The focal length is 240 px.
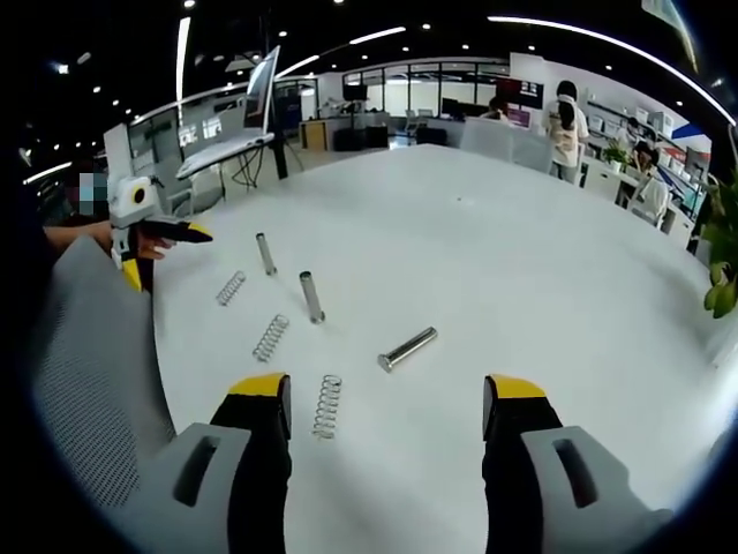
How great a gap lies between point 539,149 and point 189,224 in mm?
1182

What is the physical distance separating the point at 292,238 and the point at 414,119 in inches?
215.49

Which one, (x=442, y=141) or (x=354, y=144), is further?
(x=354, y=144)

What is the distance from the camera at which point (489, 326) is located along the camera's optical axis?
226mm

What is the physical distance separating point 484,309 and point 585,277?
0.678 feet

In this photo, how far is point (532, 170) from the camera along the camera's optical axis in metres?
0.805

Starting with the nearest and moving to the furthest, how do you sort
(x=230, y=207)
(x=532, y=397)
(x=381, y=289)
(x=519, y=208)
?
(x=532, y=397) < (x=381, y=289) < (x=519, y=208) < (x=230, y=207)

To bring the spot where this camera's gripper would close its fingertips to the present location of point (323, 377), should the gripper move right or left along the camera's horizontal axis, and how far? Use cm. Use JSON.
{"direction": "left", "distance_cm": 5.1}

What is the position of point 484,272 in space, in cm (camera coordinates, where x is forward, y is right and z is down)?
(29.3, 13.5, 0.1)

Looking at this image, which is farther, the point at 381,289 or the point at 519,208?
the point at 519,208

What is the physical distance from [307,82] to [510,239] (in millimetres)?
6508

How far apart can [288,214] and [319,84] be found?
623.8cm

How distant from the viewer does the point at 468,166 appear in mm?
745

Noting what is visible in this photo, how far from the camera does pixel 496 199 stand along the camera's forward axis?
0.504 metres

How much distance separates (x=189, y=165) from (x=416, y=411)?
688 mm

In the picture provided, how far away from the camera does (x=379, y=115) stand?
480.5 centimetres

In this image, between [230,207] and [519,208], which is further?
[230,207]

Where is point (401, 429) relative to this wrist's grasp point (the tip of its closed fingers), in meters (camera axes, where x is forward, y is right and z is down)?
(0.027, 0.013, 0.055)

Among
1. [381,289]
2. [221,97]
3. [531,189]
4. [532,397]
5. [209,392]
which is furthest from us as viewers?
[221,97]

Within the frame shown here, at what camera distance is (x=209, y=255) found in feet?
1.157

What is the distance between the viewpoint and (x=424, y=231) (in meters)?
0.380

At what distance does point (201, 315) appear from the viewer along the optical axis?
24.4cm

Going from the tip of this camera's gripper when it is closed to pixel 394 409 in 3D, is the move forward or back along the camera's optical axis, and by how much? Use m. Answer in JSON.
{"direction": "forward", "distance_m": 0.042}

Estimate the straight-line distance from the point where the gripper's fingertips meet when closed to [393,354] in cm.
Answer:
7.6

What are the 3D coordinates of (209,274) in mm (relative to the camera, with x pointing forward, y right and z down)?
(311, -261, 4)

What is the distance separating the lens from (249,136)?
532mm

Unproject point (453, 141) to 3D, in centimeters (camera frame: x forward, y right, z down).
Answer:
(415.3, 146.2, -255.1)
